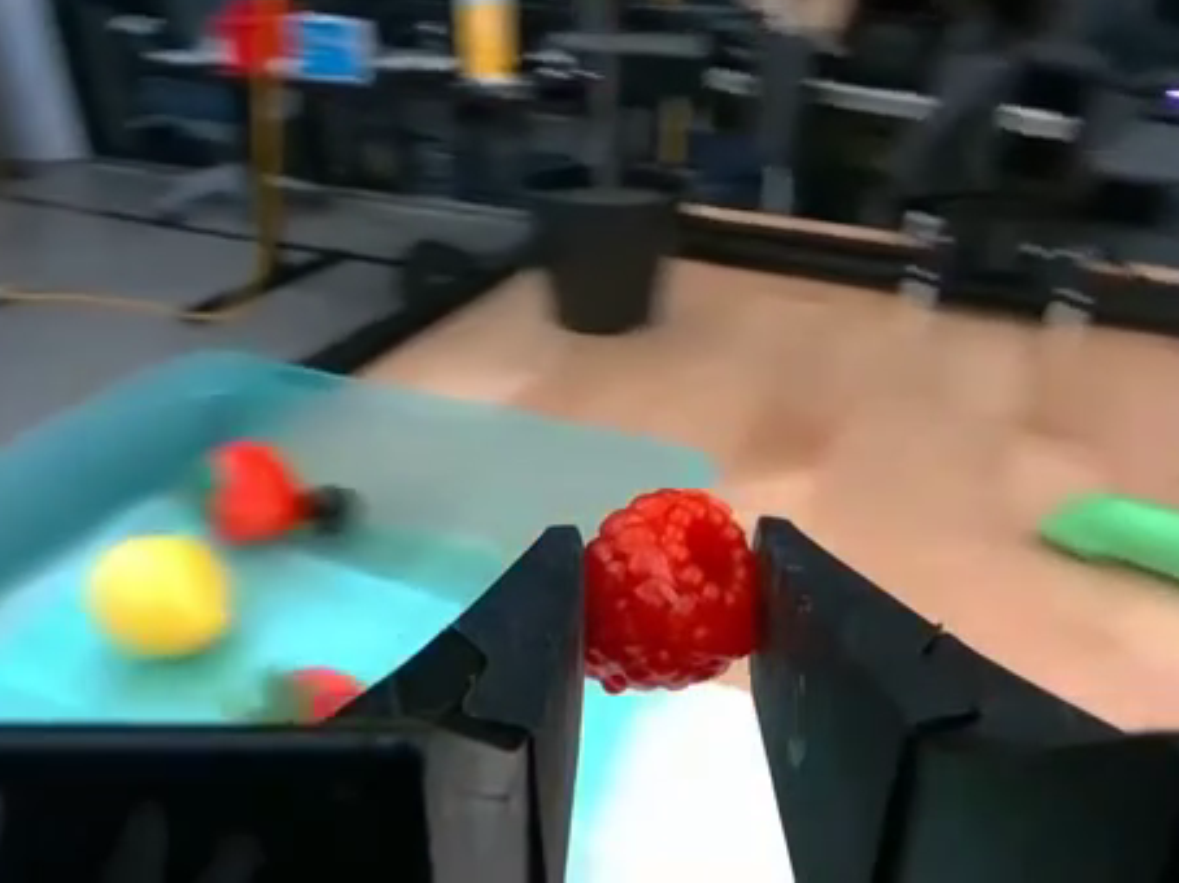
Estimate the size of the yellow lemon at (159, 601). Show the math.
True size ≈ 4.3 cm
Opposite edges: (159, 536), (159, 655)
Size in the image = 655 − 536 = 119 px
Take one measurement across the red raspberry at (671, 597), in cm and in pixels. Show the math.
True size ≈ 2.3 cm
Opposite edges: (671, 492), (671, 686)
Size in the image = 686 − 492 = 194 px
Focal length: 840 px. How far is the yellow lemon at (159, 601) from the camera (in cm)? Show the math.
Depth = focal length × true size ÷ size in the image = 840 × 4.3 ÷ 119 = 30.4 cm
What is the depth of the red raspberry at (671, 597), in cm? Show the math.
Depth = focal length × true size ÷ size in the image = 840 × 2.3 ÷ 194 = 10.0 cm
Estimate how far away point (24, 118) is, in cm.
422.6
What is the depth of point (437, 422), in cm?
36.1
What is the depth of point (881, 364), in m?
0.567
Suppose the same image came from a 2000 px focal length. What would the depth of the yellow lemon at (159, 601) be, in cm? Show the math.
Depth = focal length × true size ÷ size in the image = 2000 × 4.3 ÷ 119 = 72.3 cm
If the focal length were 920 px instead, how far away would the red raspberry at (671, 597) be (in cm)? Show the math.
Depth = focal length × true size ÷ size in the image = 920 × 2.3 ÷ 194 = 10.9 cm
